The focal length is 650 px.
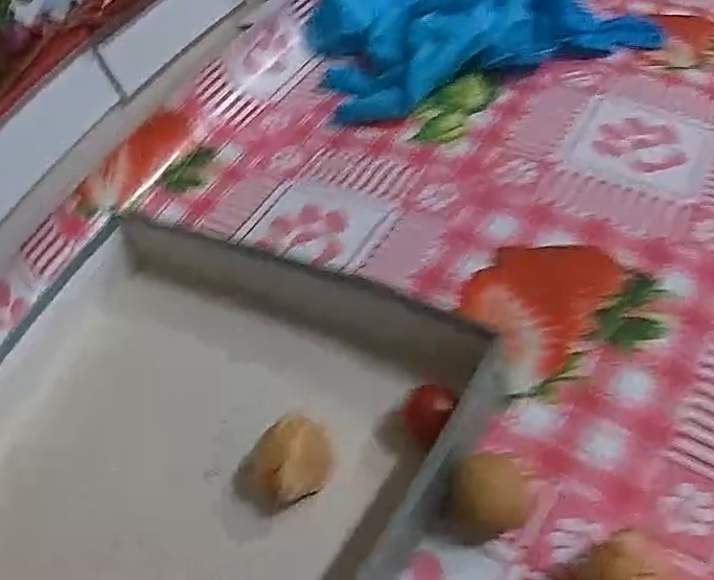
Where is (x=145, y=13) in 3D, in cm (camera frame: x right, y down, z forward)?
(-55.0, -78.4, 158.9)

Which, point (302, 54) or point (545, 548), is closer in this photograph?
point (545, 548)

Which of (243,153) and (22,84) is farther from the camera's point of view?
(22,84)

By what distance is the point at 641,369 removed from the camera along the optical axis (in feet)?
0.73

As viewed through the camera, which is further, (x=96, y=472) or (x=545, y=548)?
(x=96, y=472)

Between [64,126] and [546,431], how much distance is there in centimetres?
158.8

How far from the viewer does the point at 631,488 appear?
19.5cm

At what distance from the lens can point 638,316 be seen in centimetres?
23.7

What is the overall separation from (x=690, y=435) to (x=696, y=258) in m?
0.08

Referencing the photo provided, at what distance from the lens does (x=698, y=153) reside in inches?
11.26

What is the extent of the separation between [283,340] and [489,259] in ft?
0.31

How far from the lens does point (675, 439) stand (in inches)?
7.93

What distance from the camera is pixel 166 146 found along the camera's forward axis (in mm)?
366

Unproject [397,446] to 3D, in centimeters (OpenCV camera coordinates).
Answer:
(1.5, 5.5, 22.4)

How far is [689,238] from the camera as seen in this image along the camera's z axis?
0.25 meters

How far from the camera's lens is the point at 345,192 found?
0.33 meters

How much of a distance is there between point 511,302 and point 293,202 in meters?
0.13
